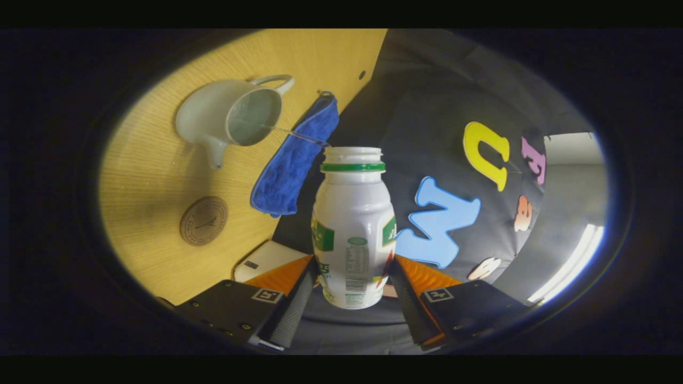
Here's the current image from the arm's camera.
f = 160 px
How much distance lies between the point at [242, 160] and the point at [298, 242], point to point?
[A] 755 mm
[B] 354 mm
[B]
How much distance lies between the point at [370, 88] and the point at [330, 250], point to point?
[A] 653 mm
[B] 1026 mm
[A]
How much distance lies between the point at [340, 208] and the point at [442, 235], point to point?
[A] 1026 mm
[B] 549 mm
[B]
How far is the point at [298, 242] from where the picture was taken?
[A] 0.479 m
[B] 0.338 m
[A]
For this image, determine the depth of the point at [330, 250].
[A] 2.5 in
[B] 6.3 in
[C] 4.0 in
[C]
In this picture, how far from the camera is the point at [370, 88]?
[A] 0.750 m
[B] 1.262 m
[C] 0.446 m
[C]
